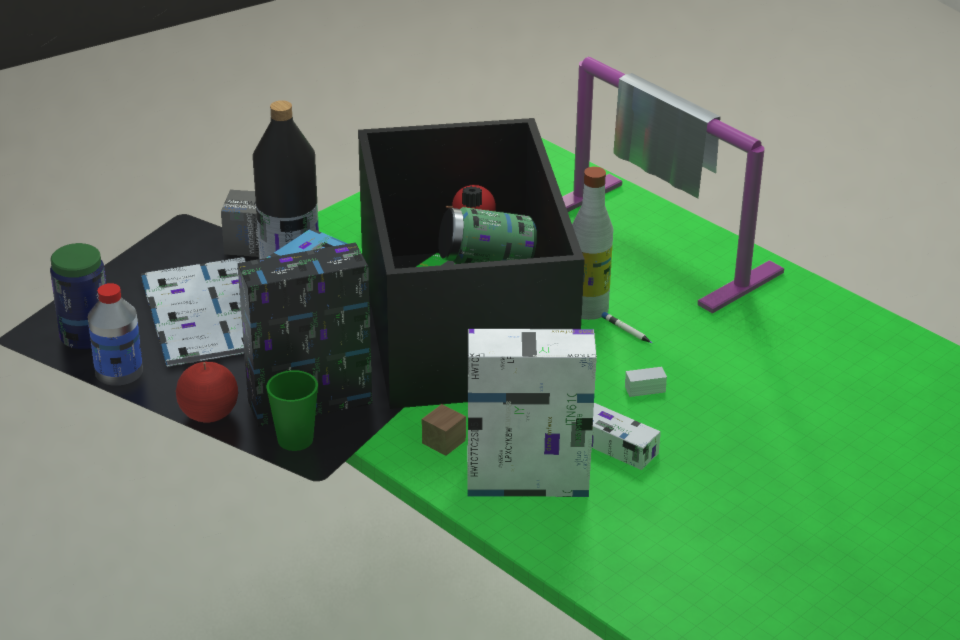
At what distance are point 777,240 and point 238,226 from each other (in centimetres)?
205.8

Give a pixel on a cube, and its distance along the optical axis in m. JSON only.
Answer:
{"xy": [443, 429], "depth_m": 2.476}

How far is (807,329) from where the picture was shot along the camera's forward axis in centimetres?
273.7

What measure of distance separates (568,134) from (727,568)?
280.1cm

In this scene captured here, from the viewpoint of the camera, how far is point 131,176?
4814mm

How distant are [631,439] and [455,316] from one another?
0.282 m

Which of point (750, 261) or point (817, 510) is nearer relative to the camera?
point (817, 510)

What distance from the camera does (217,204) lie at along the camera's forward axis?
4709 mm

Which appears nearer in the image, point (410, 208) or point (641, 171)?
point (410, 208)

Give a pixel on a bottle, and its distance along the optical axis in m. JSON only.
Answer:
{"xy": [284, 182], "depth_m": 2.645}

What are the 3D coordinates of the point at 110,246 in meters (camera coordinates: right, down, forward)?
(-0.886, -0.176, 4.549)

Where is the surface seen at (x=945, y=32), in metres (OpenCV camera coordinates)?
(1.353, -0.836, 5.515)

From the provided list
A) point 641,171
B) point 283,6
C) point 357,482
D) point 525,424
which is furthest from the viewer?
point 283,6

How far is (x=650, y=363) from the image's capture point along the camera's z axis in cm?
266.7

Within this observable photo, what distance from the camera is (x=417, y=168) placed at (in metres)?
2.794

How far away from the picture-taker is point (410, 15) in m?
5.573

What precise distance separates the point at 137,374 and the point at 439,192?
0.530 meters

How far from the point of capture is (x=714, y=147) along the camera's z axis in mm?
2765

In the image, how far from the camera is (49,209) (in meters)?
4.683
